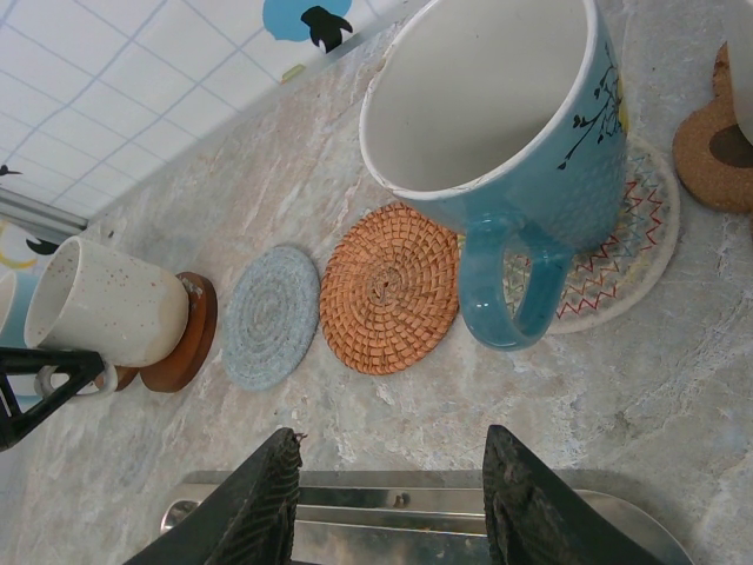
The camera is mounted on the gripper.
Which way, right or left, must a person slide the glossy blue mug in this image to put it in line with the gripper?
left

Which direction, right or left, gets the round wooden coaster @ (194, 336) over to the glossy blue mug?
right

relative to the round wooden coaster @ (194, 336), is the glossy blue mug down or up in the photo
up

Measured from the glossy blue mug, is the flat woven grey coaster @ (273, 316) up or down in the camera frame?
down

